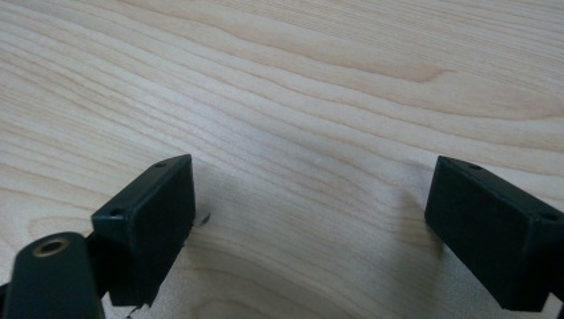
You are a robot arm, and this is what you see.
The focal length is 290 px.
ok so the point at (563,181) and the point at (547,79), which one is further away from the camera in this shot
Answer in JSON.
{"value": "point at (547,79)"}
Judge whether the point at (241,101) lies more than 20 centimetres away from the camera. Answer in JSON.
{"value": false}
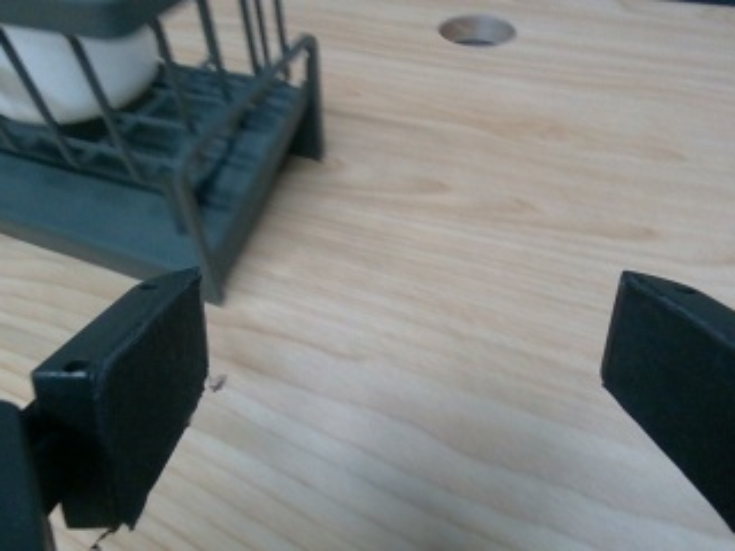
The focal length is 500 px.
ok so the point at (256,416) and the point at (653,51), which one is further away from the camera in this shot
Answer in JSON.
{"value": "point at (653,51)"}
Judge whether the point at (127,177) lies more than 13 centimetres away from the camera. Answer in JSON.
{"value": true}
